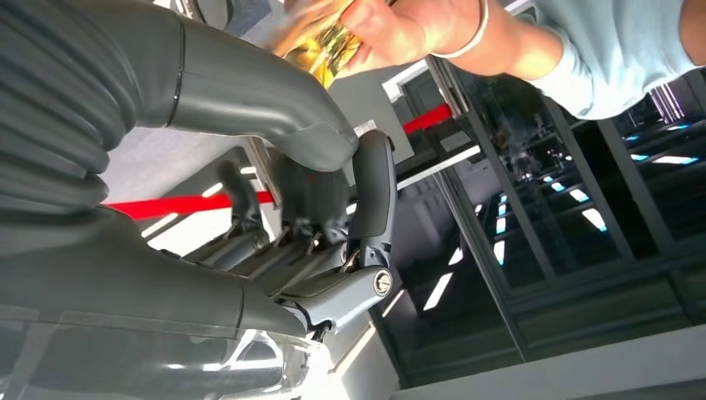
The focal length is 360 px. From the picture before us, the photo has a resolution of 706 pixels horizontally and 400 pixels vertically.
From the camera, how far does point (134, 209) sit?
85.2 cm
